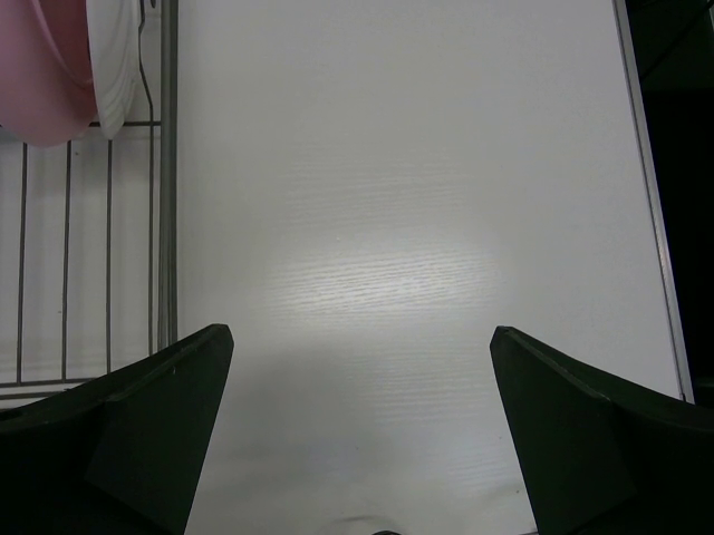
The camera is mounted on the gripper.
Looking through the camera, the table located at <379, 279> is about thirty-six centimetres away.
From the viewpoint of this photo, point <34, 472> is six centimetres away.
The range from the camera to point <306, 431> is thirty-four centimetres.
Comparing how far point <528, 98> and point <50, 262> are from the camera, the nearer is point <50, 262>.
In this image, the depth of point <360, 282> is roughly thirty-six centimetres.
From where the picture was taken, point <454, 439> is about thirty-six centimetres away.
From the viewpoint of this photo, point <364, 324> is thirty-six centimetres away.
